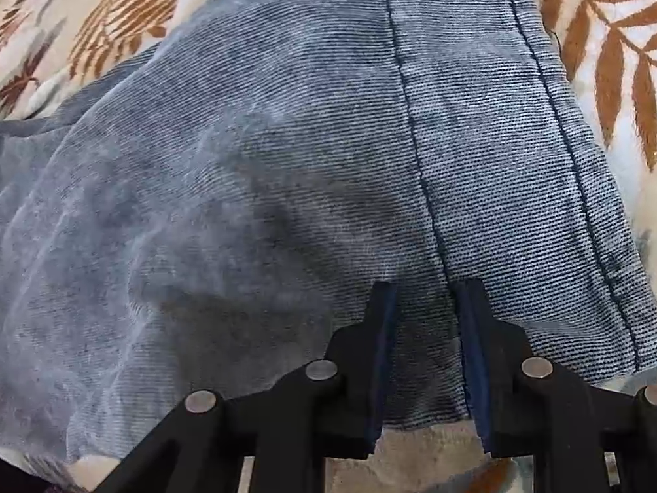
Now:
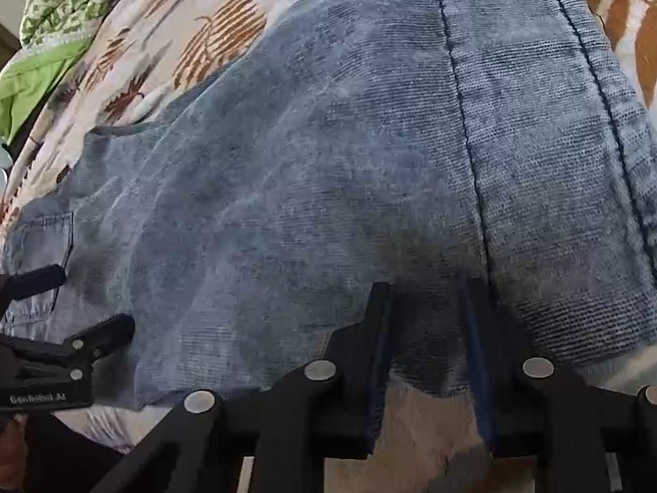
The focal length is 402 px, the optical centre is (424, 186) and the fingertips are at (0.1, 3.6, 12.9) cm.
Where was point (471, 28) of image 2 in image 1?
[422, 39]
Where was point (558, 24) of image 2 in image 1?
[514, 43]
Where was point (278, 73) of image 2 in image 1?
[195, 83]
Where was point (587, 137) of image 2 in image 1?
[550, 182]
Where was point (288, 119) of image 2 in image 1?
[210, 143]
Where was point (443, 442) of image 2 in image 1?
[409, 480]
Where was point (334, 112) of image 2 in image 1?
[267, 142]
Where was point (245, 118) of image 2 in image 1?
[157, 131]
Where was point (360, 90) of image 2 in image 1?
[297, 114]
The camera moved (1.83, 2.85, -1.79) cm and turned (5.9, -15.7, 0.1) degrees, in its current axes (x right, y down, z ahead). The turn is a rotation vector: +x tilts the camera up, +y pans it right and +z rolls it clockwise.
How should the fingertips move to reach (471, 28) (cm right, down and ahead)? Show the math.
In image 1: (422, 39)
Lens distortion: small
Corrected for the turn = (422, 39) rotated by (-5.9, 15.7, -0.1) degrees = (533, 80)
Shift in x = 533 - 471 = 62 px
Pixels from centre = 533 - 424 = 109 px
Depth = (focal length × move right - pixels from centre × move ahead) / shift = (402 × 1.83 - 109 × (-1.79)) / 62 = (735.66 - (-195.11)) / 62 = 930.77 / 62 = 15.0 cm
Right of the camera ≈ 1.8 cm
Down from the camera ≈ -6.3 cm
Offset = (right, down, depth) - fingertips = (1.8, -6.3, 15.0) - (0.1, 3.6, 12.9) = (1.7, -9.9, 2.1) cm
Would closing now pinch that exact spot? no
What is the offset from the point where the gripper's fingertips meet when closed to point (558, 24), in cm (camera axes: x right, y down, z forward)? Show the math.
In image 1: (514, 43)
Lens distortion: too large to triangulate
Depth ≈ 14.9 cm
Right of the camera ≈ 5.5 cm
Down from the camera ≈ -6.6 cm
Offset = (right, down, depth) - fingertips = (5.5, -6.6, 14.9) - (0.1, 3.6, 12.9) = (5.4, -10.2, 2.0) cm
Would closing now pinch that exact spot? no
